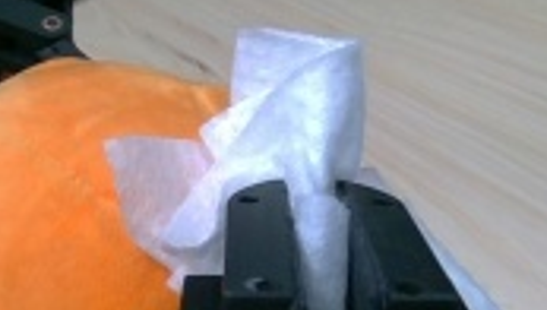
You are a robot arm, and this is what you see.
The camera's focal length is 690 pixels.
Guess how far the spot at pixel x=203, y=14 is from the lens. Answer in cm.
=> It's roughly 50.6 cm from the lens.
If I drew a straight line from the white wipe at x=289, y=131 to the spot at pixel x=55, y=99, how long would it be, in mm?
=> roughly 45 mm
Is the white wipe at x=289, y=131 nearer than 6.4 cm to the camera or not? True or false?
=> False
